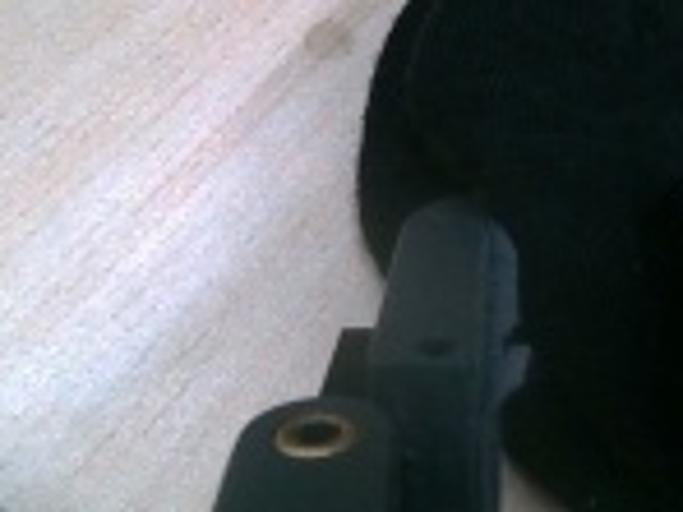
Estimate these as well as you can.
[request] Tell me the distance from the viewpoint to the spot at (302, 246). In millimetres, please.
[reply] 117 mm.
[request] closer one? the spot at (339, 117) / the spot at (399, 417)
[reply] The spot at (399, 417).
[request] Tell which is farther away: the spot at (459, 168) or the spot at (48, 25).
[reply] The spot at (48, 25).
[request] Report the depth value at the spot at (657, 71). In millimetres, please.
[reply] 118 mm.
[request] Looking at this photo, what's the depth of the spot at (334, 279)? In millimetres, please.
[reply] 116 mm.
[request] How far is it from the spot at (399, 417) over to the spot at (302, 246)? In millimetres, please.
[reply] 47 mm.
